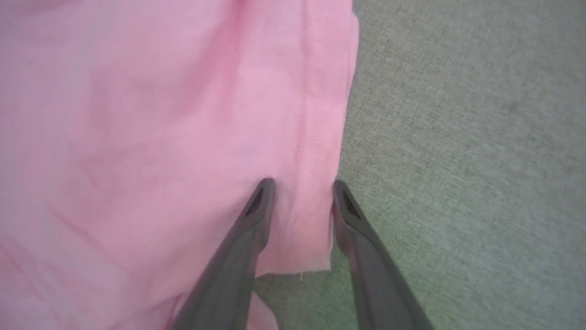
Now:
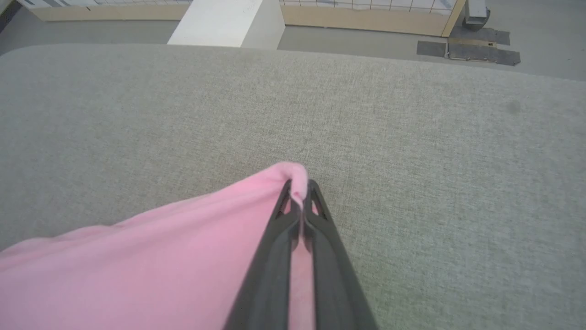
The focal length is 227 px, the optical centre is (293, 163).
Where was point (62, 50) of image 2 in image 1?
out of view
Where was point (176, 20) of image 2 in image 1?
out of view
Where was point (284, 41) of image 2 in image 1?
out of view
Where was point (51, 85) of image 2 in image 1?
out of view
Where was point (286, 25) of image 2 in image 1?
out of view
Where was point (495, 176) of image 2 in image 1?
out of view
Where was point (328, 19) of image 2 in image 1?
out of view
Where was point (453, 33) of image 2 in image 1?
out of view
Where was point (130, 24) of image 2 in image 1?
out of view
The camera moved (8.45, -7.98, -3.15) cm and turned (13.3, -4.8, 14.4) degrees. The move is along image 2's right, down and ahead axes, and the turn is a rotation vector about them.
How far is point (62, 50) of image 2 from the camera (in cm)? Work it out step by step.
Match in image 1: out of view, so can't triangulate
Depth by eye ≈ 28.6 cm
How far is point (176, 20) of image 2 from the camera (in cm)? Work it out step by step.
Match in image 1: out of view, so can't triangulate
Depth by eye ≈ 80.6 cm
